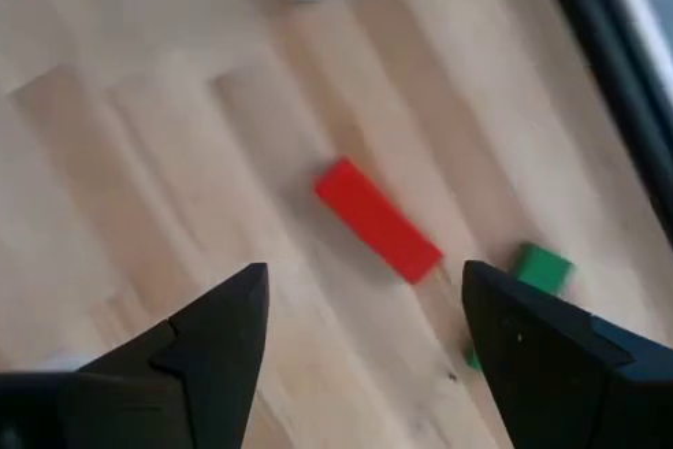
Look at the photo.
Q: Need the left-right offset of the loose green block at pixel [542, 267] wrt the fingertips. No need to be exact.
A: 109 mm to the right
Q: Need the left-right offset of the loose red block at pixel [376, 221] wrt the fingertips. No need to be exact.
A: 14 mm to the right
Q: How far must the end effector move forward until its tips are level with the loose red block at pixel [376, 221]? No need to be exact.
A: 118 mm
